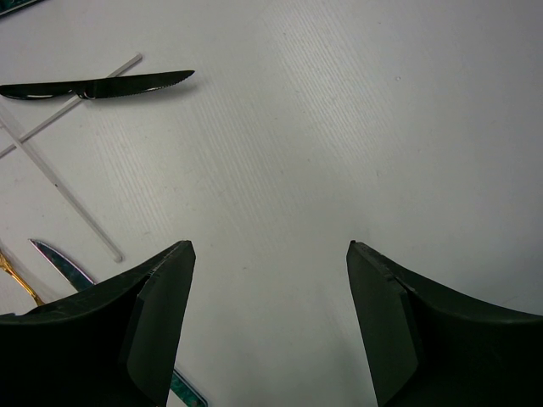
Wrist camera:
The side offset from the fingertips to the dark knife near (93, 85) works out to 16.9 cm to the left.
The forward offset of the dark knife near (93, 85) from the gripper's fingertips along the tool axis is 20.9 cm.
